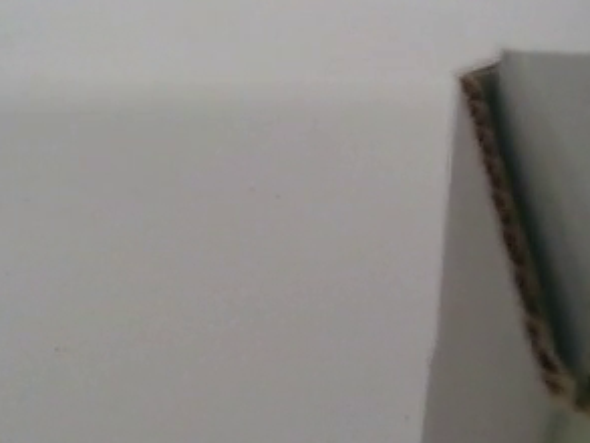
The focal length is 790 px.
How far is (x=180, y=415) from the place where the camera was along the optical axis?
24.2cm

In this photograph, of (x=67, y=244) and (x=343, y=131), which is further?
(x=343, y=131)

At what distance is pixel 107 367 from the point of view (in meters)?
0.241

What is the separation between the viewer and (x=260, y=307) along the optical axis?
286 millimetres

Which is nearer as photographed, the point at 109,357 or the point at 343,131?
the point at 109,357

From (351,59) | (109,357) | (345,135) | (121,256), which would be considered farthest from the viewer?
(351,59)

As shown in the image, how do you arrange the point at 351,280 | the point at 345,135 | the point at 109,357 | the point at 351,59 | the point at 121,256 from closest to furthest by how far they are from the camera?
the point at 109,357
the point at 121,256
the point at 351,280
the point at 345,135
the point at 351,59

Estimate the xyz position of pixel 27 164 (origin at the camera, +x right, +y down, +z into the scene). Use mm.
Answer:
(-93, -20, 277)

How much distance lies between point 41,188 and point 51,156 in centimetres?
1.7

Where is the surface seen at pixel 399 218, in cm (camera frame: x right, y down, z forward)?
(4.8, -0.1, 36.0)

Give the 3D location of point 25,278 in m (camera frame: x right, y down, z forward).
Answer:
(-0.085, 0.018, 0.247)

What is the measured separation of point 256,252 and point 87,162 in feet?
0.233

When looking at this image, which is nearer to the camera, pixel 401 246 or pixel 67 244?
pixel 67 244

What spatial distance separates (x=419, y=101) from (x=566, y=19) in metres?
0.261

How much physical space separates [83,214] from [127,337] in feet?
0.163

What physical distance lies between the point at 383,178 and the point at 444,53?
0.147m

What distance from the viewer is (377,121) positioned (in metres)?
0.403

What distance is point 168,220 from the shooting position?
0.956 ft

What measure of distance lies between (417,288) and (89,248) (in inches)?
5.58

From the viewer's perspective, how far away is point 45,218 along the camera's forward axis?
0.266m

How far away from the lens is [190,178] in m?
0.312

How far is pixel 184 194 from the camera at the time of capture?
304 mm

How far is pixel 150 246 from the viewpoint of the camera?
0.918ft
